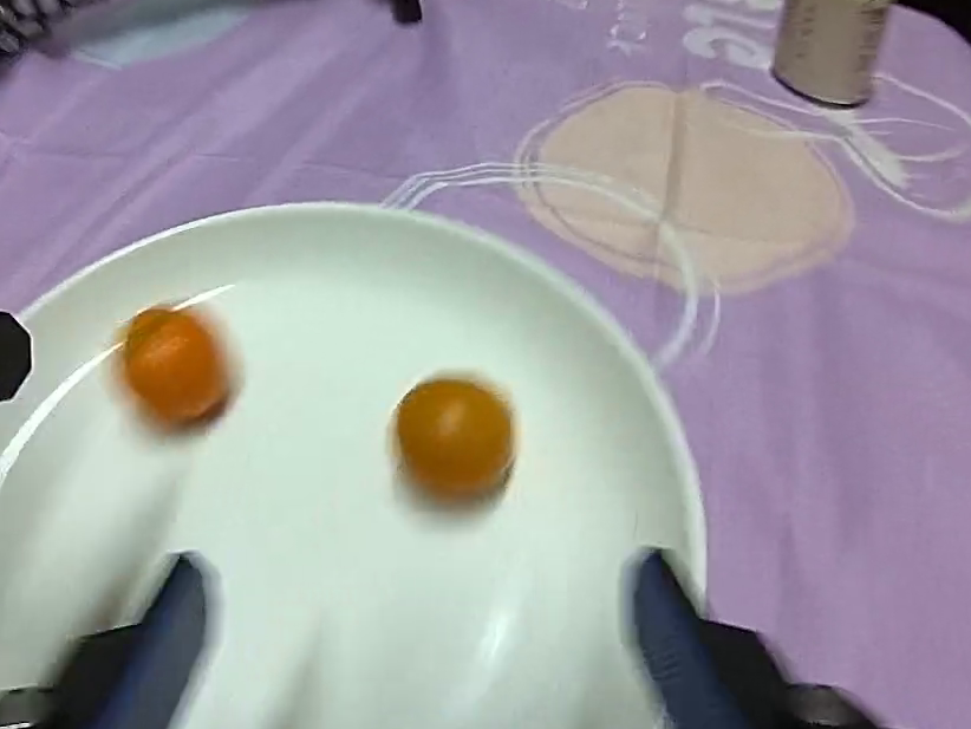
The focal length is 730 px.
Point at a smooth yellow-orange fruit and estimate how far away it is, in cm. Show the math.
Pixel: (450, 422)
Edge pixels: (454, 377), (454, 500)
Size in pixels = 500 - 377 = 123 px
Real size ≈ 3.5 cm
Distance = focal length · real size / size in pixels = 730 · 3.5 / 123 = 20.8 cm
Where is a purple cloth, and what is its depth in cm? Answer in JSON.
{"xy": [878, 311], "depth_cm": 25.4}
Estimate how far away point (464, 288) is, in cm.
25.2
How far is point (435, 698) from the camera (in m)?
0.183
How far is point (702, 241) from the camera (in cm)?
28.7
